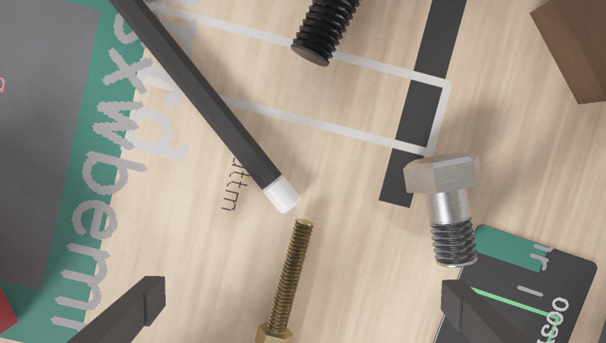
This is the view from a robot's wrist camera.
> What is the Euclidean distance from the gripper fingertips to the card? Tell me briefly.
Close to 9.7 cm.
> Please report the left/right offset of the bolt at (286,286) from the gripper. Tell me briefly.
Just about 0.6 cm to the left.
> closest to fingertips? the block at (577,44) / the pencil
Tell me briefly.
closer: the pencil
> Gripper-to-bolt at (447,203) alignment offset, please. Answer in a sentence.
Go 5.2 cm to the right and 3.0 cm up.
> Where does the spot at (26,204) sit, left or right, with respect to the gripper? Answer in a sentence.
It's left for the spot at (26,204).
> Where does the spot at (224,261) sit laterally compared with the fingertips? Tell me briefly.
Should be 3.2 cm to the left.
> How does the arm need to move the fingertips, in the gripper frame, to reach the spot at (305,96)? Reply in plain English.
Estimate: 0.1 cm to the right, 6.9 cm up and 2.9 cm forward.
